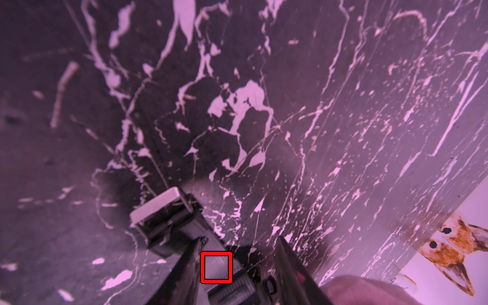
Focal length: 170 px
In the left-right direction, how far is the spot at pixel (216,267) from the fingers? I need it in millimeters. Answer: left: 14
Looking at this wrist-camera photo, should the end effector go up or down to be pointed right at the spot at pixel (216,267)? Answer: down
